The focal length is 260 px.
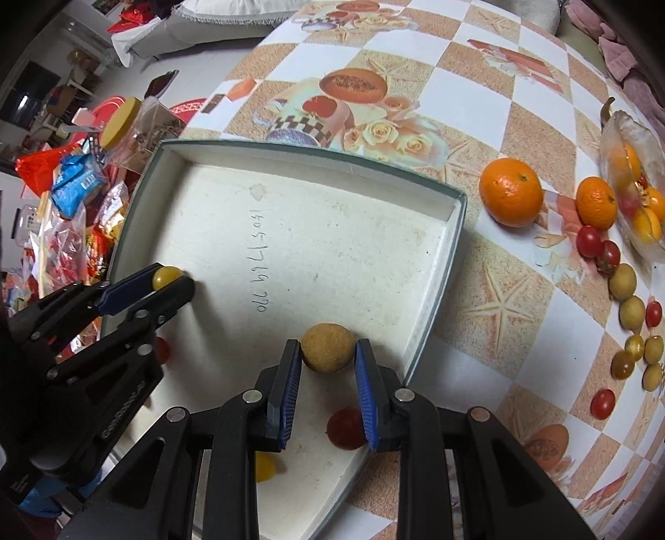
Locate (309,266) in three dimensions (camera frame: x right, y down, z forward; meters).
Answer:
(-0.009, -0.010, 0.140)

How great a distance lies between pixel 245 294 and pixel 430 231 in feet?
0.365

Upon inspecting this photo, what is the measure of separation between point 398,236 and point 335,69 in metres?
0.153

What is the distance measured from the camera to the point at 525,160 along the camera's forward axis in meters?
0.117

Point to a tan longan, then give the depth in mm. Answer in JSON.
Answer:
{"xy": [328, 346], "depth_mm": 112}

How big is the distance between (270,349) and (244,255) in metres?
0.059

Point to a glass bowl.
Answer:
(631, 183)

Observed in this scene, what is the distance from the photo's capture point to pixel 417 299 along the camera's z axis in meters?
0.127

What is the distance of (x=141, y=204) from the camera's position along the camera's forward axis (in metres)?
0.148

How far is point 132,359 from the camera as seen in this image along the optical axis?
8.3cm

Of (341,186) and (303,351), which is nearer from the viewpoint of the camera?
(303,351)

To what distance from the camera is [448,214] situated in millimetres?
116

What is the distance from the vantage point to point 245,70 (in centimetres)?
17.7

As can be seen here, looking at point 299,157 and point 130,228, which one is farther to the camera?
point 130,228

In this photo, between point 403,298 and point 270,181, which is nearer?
point 403,298

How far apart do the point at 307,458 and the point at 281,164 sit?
178mm

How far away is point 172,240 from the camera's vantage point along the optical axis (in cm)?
16.7

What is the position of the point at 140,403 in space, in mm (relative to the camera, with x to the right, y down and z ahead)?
(-75, 48, 74)

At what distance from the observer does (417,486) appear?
42 mm
